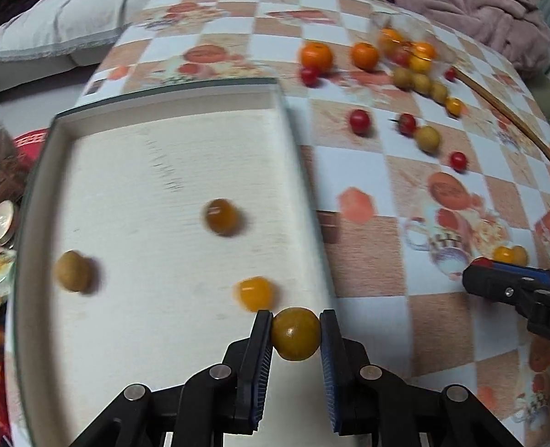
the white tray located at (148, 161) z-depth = 0.206 m
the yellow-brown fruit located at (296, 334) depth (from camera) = 0.101 m
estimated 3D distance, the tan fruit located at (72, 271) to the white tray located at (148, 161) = 0.103 m
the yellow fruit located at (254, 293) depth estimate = 0.158 m
